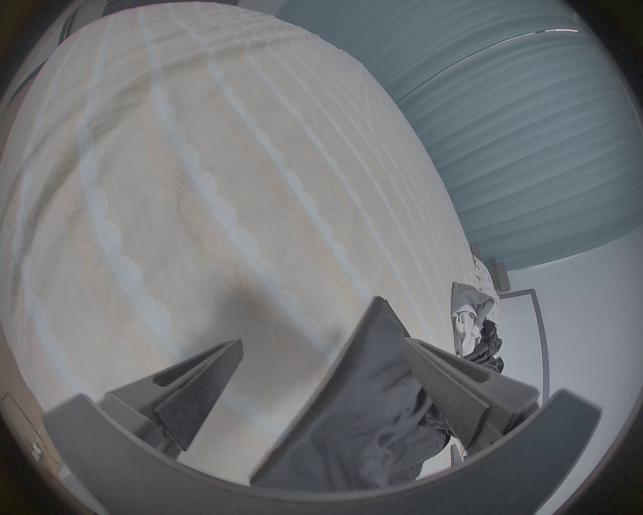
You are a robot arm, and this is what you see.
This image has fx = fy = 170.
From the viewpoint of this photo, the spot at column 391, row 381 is 160 mm away.
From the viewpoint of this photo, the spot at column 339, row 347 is 150 mm away.
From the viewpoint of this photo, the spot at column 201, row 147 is 113 mm away.
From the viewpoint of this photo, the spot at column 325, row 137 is 213 mm away.
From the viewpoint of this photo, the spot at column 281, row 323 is 124 mm away.
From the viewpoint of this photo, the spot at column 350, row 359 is 142 mm away.
